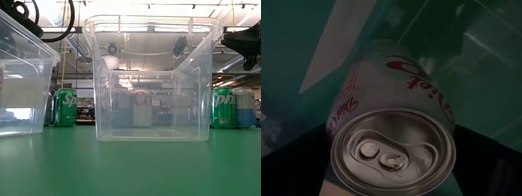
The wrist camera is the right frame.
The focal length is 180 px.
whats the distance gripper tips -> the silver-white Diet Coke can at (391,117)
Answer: 0.033 m.
